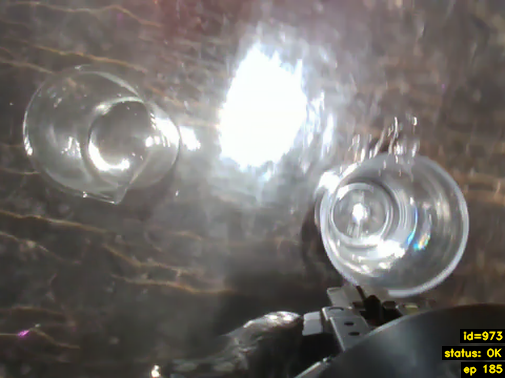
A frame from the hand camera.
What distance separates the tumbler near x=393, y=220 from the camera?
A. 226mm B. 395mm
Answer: B
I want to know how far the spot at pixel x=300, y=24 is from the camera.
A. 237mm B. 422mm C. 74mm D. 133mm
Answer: B
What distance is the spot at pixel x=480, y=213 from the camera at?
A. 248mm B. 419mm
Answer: B
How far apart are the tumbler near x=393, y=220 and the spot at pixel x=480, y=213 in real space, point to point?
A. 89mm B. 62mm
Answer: A
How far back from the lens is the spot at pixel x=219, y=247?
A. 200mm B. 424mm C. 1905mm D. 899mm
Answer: B
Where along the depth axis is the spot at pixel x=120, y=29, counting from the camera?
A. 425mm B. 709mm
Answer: A
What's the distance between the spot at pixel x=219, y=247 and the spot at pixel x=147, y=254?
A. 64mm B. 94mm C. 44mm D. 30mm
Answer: A
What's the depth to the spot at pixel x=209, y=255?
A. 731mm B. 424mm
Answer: B
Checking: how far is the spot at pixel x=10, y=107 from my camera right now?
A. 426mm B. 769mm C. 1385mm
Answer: A
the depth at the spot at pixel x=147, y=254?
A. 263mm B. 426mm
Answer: B
